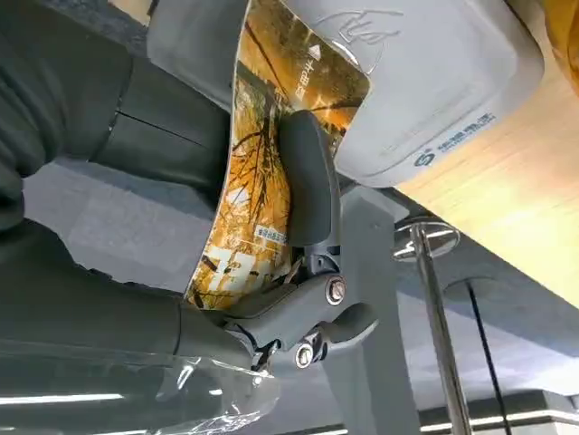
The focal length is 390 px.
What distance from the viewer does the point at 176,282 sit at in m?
2.046

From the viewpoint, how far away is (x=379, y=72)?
125mm

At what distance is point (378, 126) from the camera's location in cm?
14.2

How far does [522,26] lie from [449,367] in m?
1.434

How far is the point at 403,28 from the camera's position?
0.114m

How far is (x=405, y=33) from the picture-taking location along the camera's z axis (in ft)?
0.377

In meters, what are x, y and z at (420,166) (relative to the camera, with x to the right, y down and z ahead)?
(0.054, -0.021, 0.160)

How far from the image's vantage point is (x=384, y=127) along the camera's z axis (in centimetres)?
14.2

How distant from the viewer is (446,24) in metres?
0.112

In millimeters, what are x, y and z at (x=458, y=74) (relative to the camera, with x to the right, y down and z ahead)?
(55, -46, 126)

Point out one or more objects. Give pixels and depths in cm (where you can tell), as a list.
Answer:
- pale grey sensor [419, 82]: 12.8 cm
- card [261, 173]

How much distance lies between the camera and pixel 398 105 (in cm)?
13.5
